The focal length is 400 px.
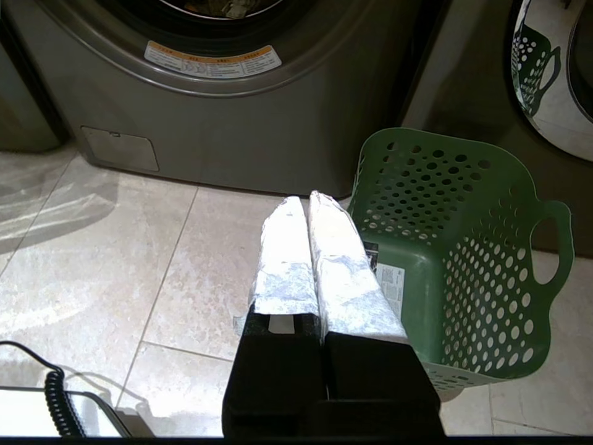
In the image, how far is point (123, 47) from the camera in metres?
0.69

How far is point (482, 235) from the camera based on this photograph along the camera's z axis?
2.479 feet

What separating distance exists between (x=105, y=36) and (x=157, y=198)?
37.9cm

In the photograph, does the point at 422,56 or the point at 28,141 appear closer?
the point at 422,56

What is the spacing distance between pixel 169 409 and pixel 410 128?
677 mm

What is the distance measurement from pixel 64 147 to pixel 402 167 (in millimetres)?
844

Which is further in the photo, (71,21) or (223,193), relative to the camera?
(223,193)

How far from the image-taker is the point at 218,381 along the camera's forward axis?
737 mm

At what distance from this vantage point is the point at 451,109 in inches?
27.29

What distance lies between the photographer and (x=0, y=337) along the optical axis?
736 mm

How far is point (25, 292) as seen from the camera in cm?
78.9

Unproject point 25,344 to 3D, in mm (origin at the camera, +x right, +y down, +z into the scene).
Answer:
(-528, 237, 734)

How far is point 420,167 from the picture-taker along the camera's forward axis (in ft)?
2.43

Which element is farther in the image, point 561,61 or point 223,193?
point 223,193

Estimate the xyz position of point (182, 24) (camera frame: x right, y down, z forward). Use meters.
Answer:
(-0.208, -0.359, 0.708)

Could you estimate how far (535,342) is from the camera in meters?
0.54

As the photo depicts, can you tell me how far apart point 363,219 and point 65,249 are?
2.168 ft

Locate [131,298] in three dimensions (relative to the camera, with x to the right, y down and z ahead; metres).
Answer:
(-0.345, 0.157, 0.805)

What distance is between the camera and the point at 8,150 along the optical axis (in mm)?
973

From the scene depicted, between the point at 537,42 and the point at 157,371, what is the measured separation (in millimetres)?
808

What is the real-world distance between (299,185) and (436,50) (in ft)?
1.35
